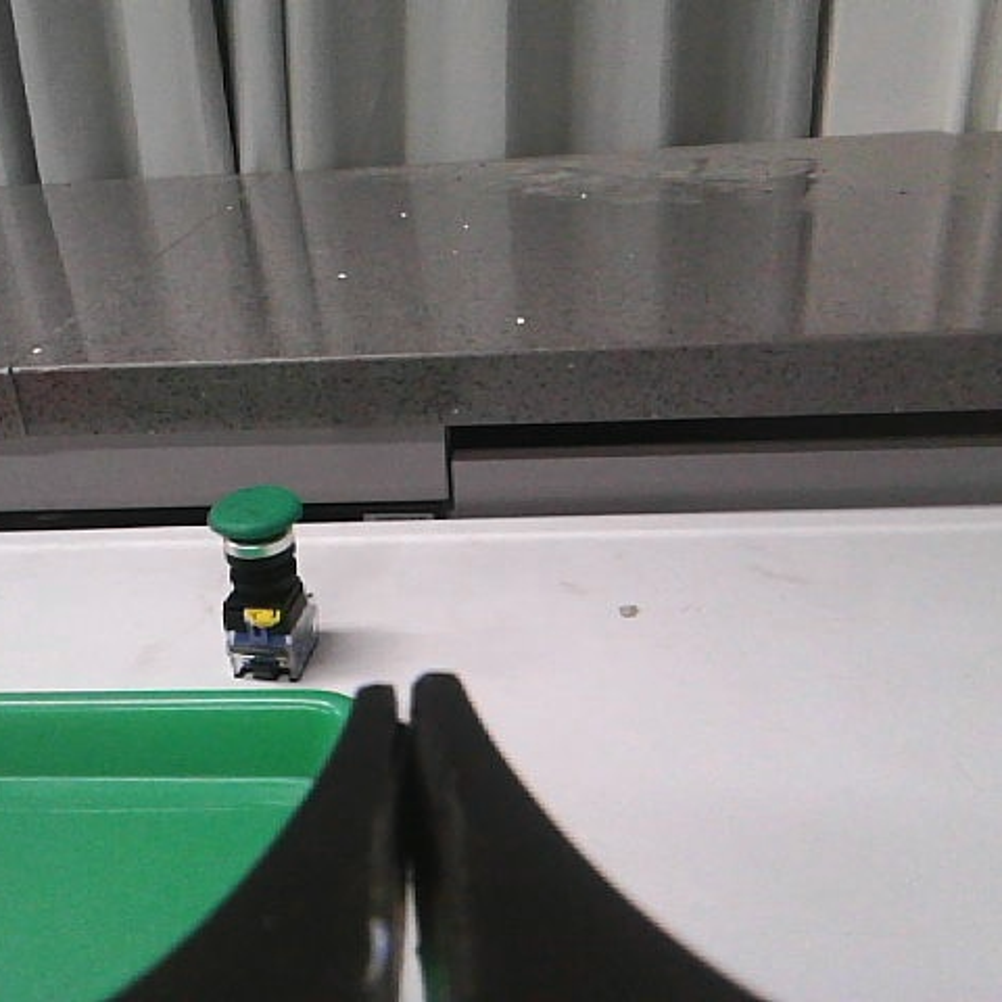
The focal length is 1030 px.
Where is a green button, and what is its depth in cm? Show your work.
Position in the image: (253, 512)
Edges: (209, 513), (299, 513)
Size in the image = 299 - 209 = 90 px
Real size: about 3.7 cm
Distance from the camera = focal length * real size / size in the image = 1030 * 3.7 / 90 = 42.3 cm
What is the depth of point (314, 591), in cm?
50.3
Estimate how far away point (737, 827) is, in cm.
34.9
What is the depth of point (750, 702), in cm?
40.7
